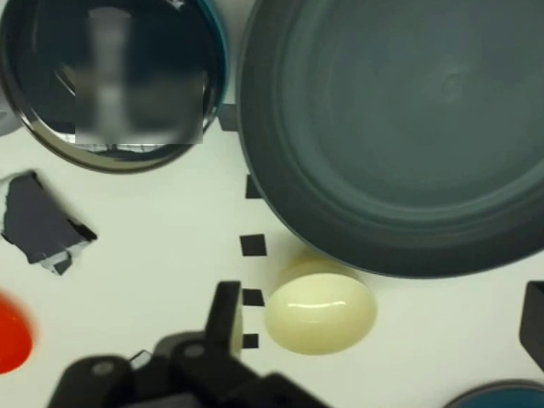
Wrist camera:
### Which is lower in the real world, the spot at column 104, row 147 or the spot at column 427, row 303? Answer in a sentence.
The spot at column 427, row 303 is lower.

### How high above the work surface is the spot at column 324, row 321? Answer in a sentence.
It's 23 millimeters up.

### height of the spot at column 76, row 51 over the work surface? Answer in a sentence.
It's 27 millimeters up.

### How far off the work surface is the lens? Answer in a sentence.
The camera is at 302 millimeters.

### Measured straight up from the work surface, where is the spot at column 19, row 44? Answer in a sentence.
It's 29 millimeters up.

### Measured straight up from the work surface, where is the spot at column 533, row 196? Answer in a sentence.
Its height is 26 millimeters.

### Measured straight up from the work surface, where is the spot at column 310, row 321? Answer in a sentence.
Its height is 23 millimeters.

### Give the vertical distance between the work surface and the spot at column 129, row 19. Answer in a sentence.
It's 25 millimeters up.

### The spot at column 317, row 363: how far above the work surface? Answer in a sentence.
It's 0 millimeters up.

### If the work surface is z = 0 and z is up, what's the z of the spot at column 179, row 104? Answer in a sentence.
It's 27 millimeters up.

